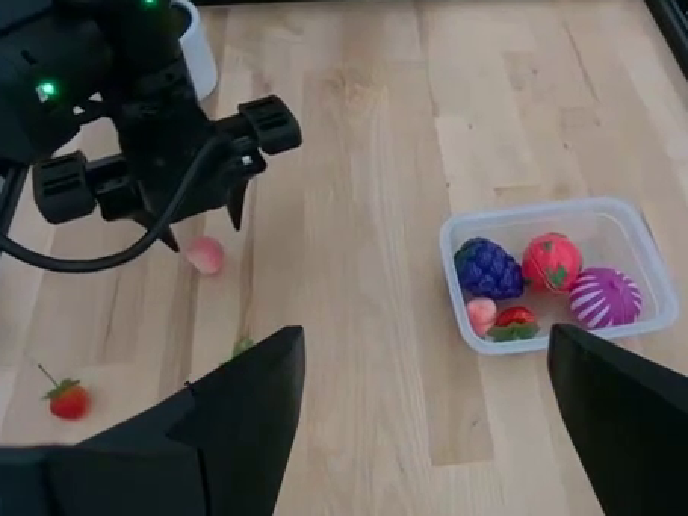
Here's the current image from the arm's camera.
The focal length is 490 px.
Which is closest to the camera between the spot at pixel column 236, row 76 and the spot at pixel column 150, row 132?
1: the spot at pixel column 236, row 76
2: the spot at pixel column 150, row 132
2
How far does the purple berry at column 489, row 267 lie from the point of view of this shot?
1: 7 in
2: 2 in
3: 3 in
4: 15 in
4
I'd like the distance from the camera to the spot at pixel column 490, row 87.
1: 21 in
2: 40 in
1
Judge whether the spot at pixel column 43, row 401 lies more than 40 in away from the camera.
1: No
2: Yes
1
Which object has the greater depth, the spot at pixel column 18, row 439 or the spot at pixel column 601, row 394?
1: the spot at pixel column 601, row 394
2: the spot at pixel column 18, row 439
2
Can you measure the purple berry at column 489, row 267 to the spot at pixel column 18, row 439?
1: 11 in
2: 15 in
2
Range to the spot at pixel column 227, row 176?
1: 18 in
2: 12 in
2
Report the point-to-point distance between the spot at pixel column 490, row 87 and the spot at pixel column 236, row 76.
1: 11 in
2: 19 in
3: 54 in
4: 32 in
1
